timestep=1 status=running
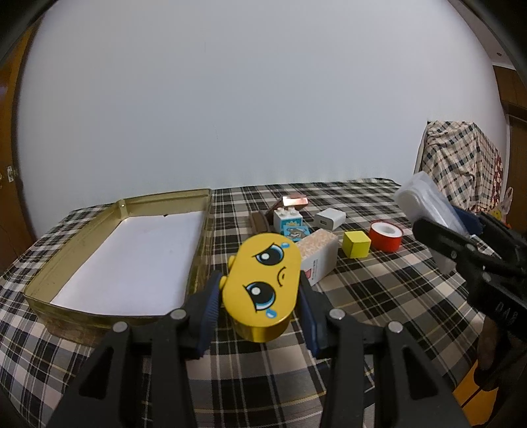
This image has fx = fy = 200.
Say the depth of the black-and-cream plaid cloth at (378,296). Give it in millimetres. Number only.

164

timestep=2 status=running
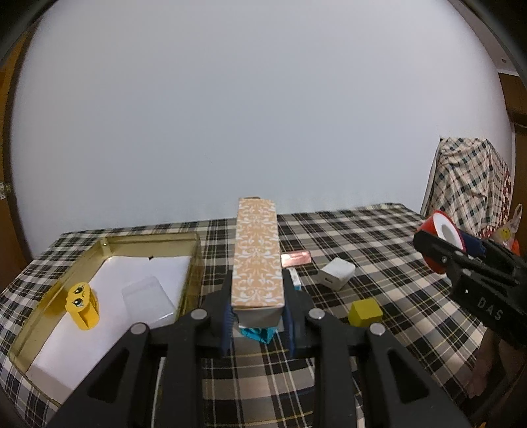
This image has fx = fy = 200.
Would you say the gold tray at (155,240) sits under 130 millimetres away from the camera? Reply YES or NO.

NO

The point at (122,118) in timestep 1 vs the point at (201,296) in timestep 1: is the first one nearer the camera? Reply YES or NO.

NO

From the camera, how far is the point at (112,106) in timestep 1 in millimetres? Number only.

365

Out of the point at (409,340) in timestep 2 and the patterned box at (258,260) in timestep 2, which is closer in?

patterned box at (258,260) in timestep 2

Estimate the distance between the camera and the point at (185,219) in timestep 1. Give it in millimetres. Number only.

336

